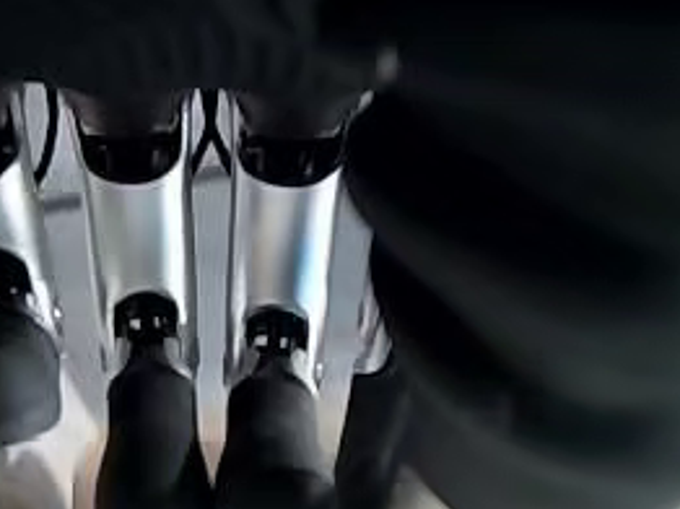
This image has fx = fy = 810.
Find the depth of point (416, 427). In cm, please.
8.9 cm
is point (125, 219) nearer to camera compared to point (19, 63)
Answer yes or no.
no
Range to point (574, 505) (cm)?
7.9 cm
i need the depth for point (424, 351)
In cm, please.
7.8 cm
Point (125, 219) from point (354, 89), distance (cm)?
8.1 cm
